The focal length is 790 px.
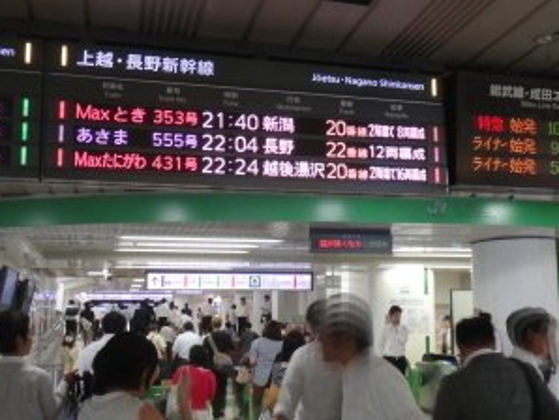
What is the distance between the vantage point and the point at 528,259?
12.0 m

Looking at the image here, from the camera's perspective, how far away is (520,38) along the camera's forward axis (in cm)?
432

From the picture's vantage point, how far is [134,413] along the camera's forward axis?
9.43ft

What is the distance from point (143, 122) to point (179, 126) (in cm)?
17

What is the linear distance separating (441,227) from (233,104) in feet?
26.8

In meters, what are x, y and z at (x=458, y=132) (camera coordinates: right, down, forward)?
(0.98, -0.43, 4.26)

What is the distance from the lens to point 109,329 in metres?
6.35

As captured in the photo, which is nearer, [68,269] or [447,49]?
[447,49]

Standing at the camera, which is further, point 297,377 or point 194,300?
point 194,300

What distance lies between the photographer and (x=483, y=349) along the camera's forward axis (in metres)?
3.33

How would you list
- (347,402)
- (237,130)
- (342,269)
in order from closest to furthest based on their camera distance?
(347,402)
(237,130)
(342,269)

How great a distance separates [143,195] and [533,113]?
7.76 meters

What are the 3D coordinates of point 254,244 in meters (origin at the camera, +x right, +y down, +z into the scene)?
(-0.45, 0.65, 15.04)

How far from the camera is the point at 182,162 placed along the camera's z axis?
13.1 ft

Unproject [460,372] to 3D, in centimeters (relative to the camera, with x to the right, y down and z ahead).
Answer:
(76, 68, 324)

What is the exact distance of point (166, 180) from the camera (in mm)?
3963

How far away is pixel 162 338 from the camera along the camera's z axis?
43.3 ft

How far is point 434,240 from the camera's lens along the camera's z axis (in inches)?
541

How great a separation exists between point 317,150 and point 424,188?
616mm

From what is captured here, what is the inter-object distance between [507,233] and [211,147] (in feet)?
29.6

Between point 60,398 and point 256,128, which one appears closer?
point 256,128

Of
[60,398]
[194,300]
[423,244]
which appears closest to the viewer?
[60,398]

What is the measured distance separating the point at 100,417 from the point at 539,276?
402 inches
